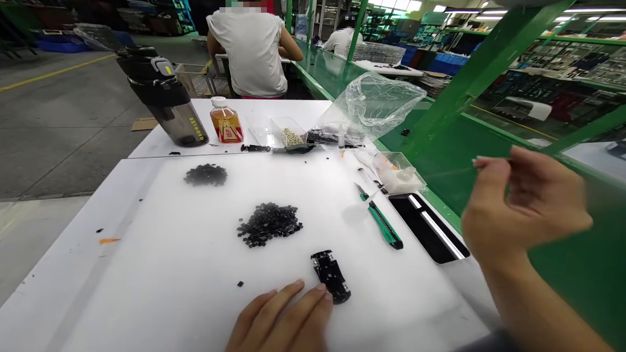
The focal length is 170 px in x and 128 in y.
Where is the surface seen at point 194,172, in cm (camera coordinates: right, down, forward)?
(-22.8, -0.8, 33.2)

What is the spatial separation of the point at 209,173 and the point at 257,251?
8.34 inches

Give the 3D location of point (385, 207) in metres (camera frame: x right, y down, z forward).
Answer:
(0.129, 0.075, 0.310)

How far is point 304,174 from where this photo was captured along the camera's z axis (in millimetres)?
356

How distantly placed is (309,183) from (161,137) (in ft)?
1.408

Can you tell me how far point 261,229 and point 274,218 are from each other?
26mm

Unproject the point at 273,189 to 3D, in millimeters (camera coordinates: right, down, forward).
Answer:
(-73, 33, 320)

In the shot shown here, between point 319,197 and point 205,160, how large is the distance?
25.9 centimetres

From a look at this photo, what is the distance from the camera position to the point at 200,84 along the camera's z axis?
80.78 inches

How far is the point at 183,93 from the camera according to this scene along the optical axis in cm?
33.4

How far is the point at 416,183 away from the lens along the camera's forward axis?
1.146 feet

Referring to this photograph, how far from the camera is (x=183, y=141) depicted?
0.415m

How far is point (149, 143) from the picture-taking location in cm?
42.2

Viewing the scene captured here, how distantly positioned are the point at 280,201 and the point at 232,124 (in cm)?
27.8

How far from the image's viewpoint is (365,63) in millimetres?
1603

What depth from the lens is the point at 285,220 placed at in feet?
0.898

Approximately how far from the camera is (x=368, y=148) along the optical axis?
0.489 m
